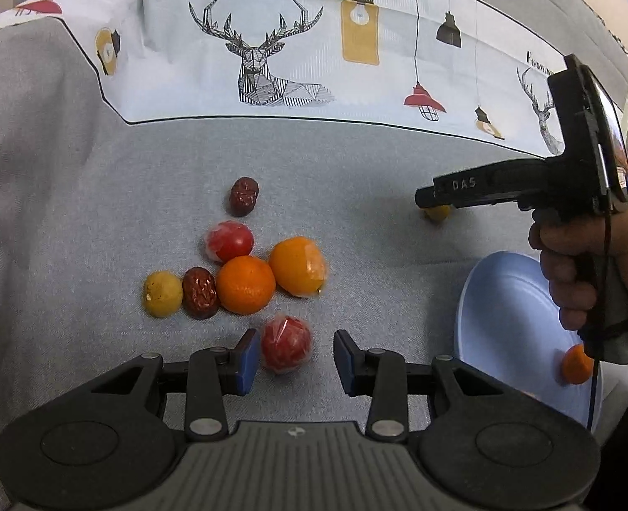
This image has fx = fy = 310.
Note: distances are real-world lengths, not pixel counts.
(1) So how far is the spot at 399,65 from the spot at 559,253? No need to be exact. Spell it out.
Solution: thirty-nine centimetres
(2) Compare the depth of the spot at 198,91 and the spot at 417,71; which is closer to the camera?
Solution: the spot at 198,91
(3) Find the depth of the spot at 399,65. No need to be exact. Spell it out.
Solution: forty-one centimetres
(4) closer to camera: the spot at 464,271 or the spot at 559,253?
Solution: the spot at 559,253
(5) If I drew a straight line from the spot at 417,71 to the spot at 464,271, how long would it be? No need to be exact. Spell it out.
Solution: thirty-six centimetres
